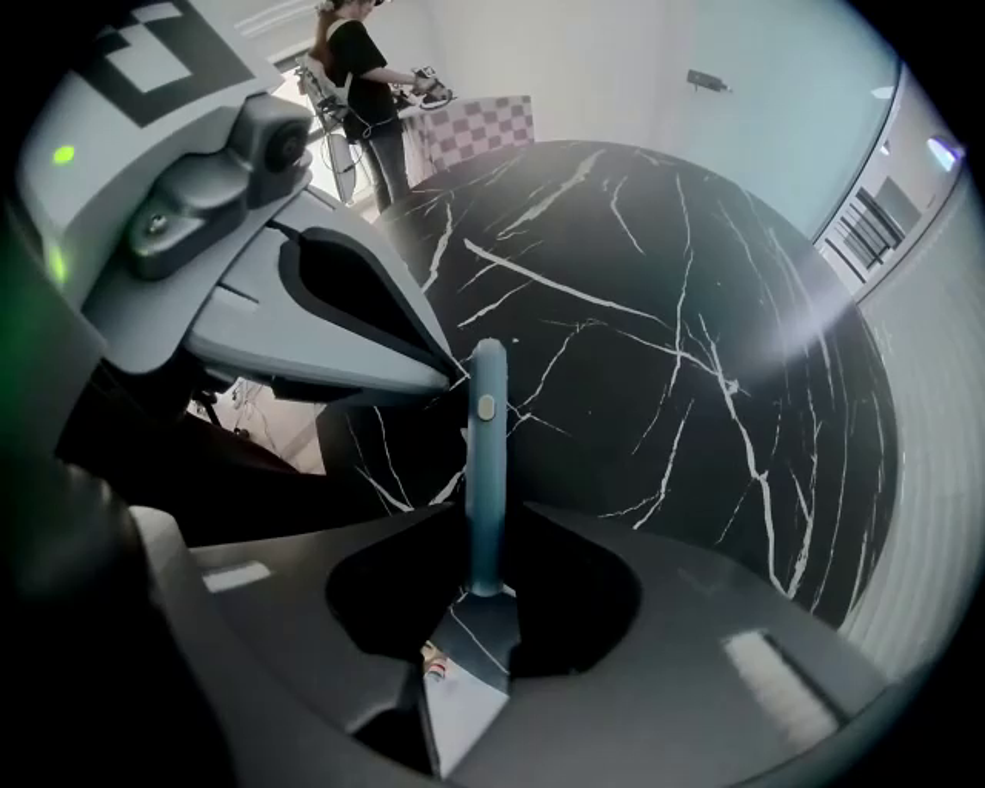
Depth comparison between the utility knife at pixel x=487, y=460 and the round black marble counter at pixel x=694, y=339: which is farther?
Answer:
round black marble counter
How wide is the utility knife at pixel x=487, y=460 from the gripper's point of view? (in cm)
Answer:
2
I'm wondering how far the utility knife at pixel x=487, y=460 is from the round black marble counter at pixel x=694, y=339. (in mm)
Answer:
166
